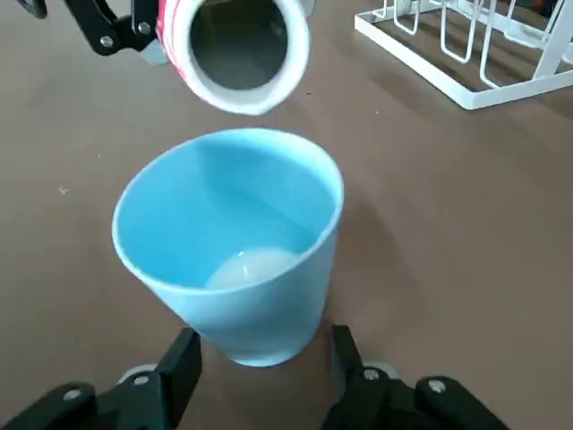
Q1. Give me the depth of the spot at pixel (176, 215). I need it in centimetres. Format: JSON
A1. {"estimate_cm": 13.9}

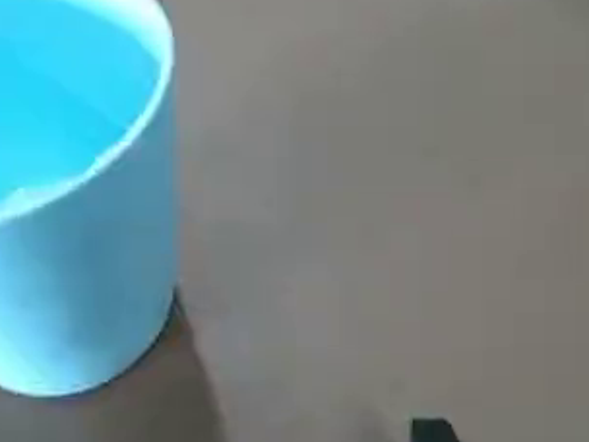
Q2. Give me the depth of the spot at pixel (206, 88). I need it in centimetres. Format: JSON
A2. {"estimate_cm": 25.0}

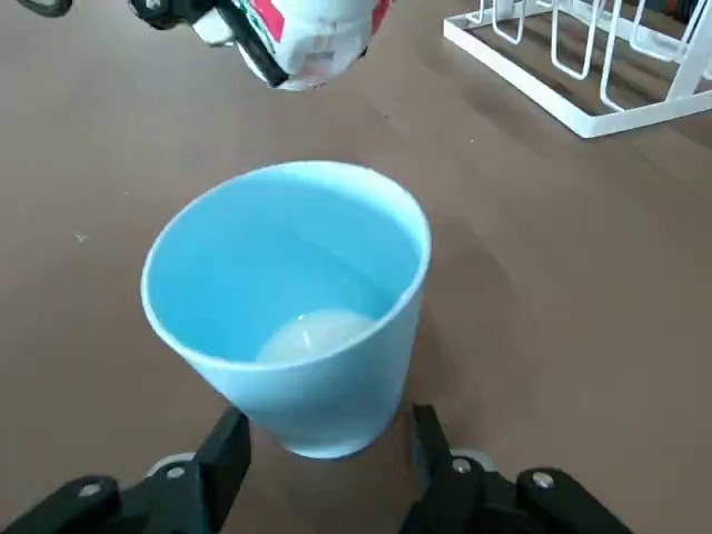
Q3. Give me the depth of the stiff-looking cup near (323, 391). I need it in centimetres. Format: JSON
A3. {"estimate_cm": 10.1}

